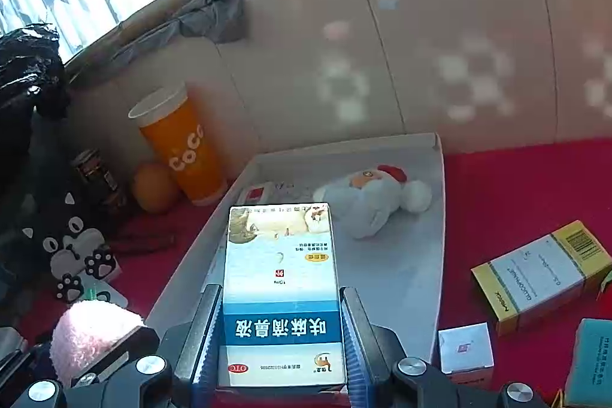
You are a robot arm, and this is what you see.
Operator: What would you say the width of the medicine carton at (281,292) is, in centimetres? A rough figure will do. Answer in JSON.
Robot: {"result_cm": 4}
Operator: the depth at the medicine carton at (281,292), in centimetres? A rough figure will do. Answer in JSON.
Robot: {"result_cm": 11}
